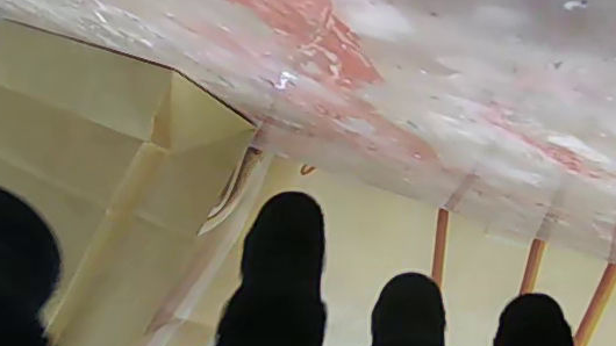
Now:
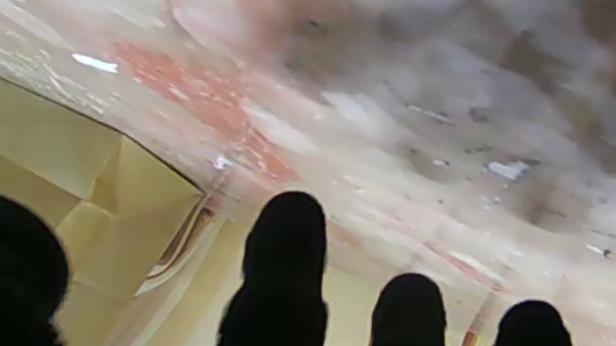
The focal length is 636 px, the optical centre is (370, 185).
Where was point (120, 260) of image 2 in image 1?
[179, 197]
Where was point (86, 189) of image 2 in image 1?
[145, 129]
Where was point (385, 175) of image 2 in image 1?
[493, 43]
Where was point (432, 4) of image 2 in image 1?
out of view
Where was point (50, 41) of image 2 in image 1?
out of view
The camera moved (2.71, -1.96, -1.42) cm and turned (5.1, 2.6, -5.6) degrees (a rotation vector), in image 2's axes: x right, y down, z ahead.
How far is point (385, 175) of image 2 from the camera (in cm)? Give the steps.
Same point in image 1: (493, 43)
Lens distortion: small
Corrected for the turn = (493, 43) rotated by (-5.1, -2.6, 5.6) degrees = (472, 113)
Parallax in x = 472 − 385 = 87 px
Pixels from centre = 472 − 370 = 102 px
Depth = (focal length × move right − pixels from centre × move ahead) ÷ parallax = (636 × 2.71 − 102 × (-1.42)) ÷ 87 = (1723.56 − (-144.84)) ÷ 87 = 1868.4 ÷ 87 = 21.5 cm
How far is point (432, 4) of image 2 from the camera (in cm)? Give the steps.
Same point in image 1: out of view, so can't triangulate
Estimated depth ≈ 10.7 cm
